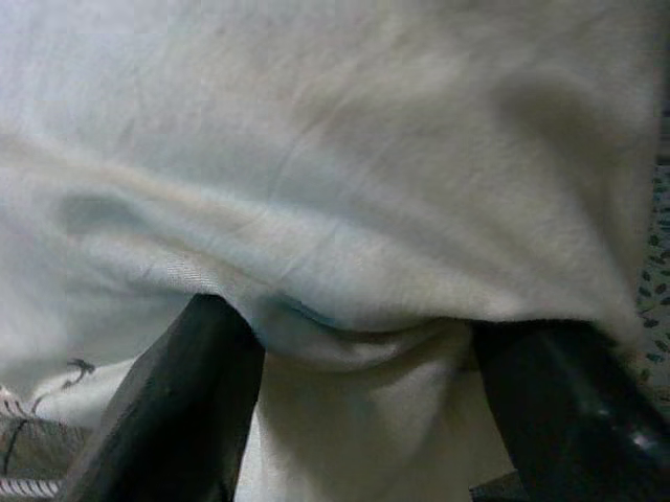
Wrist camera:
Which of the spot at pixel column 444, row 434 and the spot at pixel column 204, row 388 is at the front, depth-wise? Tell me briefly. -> The spot at pixel column 204, row 388, it seems.
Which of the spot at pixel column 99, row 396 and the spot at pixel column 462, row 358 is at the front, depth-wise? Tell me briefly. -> The spot at pixel column 462, row 358, it seems.
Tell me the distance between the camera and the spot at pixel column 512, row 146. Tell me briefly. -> 64 millimeters, roughly.
